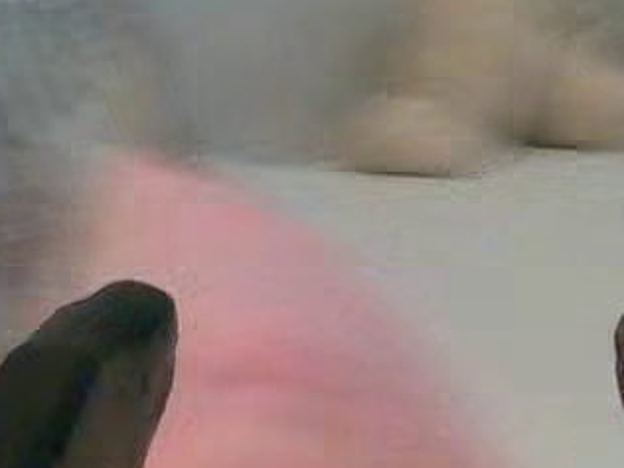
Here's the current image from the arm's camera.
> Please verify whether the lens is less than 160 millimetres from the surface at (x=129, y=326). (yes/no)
yes
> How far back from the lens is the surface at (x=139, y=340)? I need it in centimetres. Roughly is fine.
9 centimetres
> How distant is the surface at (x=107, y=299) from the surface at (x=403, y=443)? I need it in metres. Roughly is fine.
0.12 metres
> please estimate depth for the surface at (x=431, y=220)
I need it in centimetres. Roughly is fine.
93 centimetres
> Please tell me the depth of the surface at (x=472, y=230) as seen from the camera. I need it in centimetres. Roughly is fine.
89 centimetres
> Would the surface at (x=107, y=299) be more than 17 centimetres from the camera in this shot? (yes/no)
no
